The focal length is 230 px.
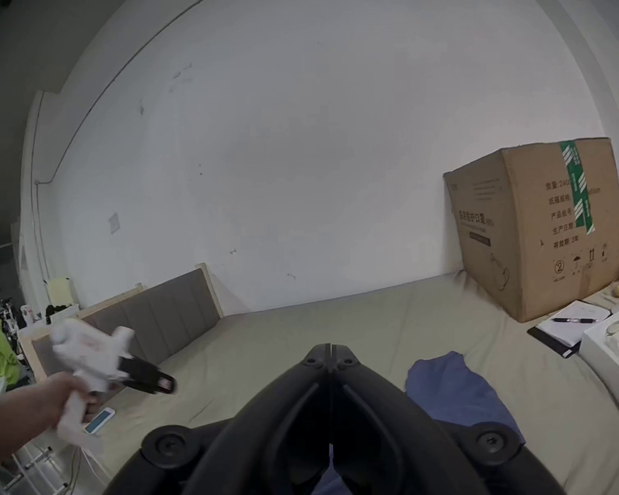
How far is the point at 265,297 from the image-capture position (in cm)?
139.2

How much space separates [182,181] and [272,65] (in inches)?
37.52

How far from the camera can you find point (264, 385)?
615 mm

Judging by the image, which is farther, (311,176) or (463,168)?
(311,176)

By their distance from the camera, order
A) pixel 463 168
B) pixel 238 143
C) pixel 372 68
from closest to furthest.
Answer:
pixel 463 168 → pixel 372 68 → pixel 238 143

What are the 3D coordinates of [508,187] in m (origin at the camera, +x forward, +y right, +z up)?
(0.437, 0.503, 0.157)

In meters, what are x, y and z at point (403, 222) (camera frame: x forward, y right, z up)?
(1.098, 0.466, 0.125)

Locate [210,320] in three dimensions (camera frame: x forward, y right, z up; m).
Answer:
(1.362, -0.633, -0.461)

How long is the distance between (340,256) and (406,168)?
0.569 meters

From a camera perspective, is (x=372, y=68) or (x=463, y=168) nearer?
(x=463, y=168)

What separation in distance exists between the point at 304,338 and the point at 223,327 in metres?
0.637

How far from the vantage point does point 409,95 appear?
0.963 metres

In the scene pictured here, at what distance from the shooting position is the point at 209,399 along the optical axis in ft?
1.910

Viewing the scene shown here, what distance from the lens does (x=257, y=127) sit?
1.217m

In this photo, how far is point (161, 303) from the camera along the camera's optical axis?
1.063 metres

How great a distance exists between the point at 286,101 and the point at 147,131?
1.238 meters

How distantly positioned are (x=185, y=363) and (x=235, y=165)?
1087mm

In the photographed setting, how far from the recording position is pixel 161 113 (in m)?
1.399

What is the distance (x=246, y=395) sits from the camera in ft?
1.911

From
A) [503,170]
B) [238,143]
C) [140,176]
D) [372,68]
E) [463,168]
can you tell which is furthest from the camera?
[140,176]

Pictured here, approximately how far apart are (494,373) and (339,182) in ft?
3.405

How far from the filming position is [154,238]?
159.4 centimetres

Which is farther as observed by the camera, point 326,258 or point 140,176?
point 140,176
